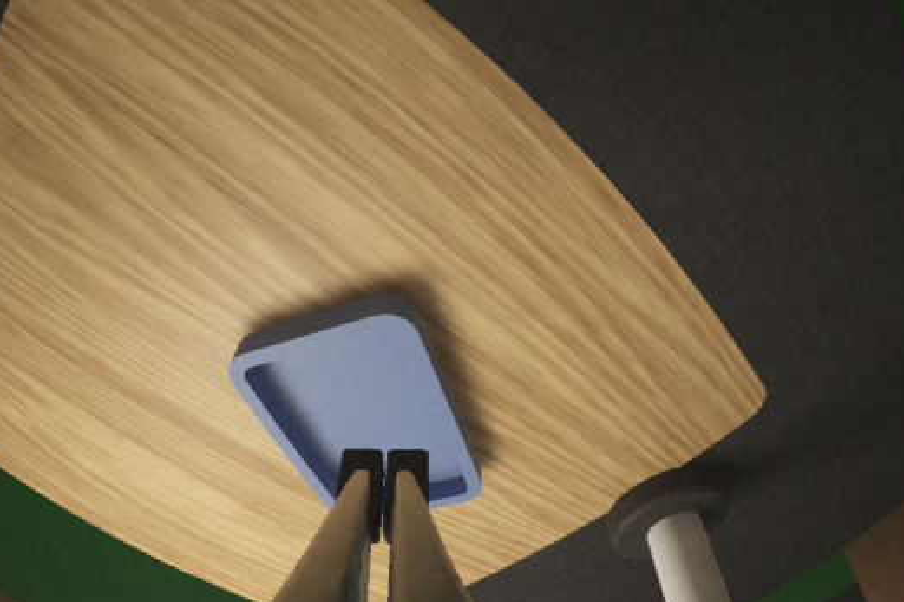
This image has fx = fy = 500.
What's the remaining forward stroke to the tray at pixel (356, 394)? 94 millimeters in the pointing direction.
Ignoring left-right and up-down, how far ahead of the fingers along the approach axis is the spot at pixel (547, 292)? 98 millimeters more.
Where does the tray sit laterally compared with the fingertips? I'd say 24 millimeters left.
